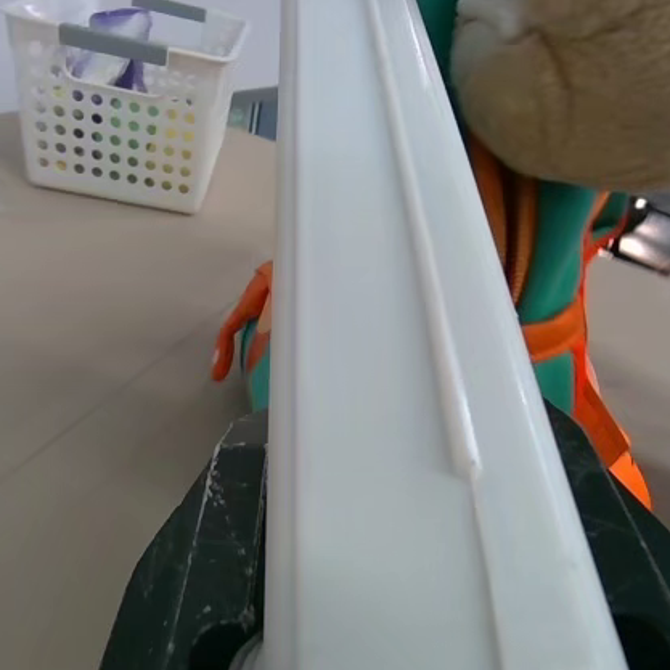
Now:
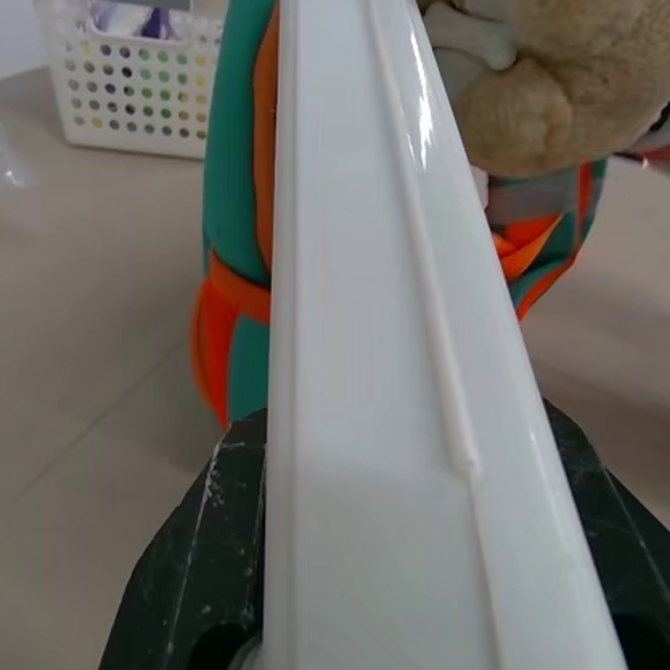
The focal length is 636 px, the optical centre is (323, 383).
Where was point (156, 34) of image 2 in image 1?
[129, 86]
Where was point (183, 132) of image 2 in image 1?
[149, 181]
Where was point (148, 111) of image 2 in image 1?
[115, 158]
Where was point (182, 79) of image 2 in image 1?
[152, 130]
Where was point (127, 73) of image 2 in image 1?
[97, 119]
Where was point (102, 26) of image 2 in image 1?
[76, 73]
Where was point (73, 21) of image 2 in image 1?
[47, 66]
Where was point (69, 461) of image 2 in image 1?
[4, 490]
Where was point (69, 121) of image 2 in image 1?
[34, 161]
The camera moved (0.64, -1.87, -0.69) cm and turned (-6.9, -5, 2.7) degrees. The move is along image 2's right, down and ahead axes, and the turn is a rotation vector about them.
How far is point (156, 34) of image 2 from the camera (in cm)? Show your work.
Match in image 1: (129, 86)
Lens distortion: small
With the camera's turn undone = (129, 86) rotated by (6.9, 5, -2.7) degrees = (162, 4)
Parallax in y = 4 - 34 = -30 px
Pixels from centre = 4 - 383 = -379 px
Depth = (focal length * move down - pixels from centre * move ahead) / parallax = (636 * (-1.87) - (-379) * (-0.69)) / (-30) = (-1189.32 - 261.51) / (-30) = -1450.83 / (-30) = 48.4 cm
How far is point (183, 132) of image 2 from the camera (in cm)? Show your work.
Match in image 1: (149, 181)
Lens distortion: small
With the camera's turn undone = (149, 181) rotated by (6.9, 5, -2.7) degrees = (190, 106)
Parallax in y = 106 - 132 = -26 px
Pixels from centre = 106 - 383 = -277 px
Depth = (focal length * move down - pixels from centre * move ahead) / parallax = (636 * (-1.87) - (-277) * (-0.69)) / (-26) = (-1189.32 - 191.13) / (-26) = -1380.45 / (-26) = 53.1 cm
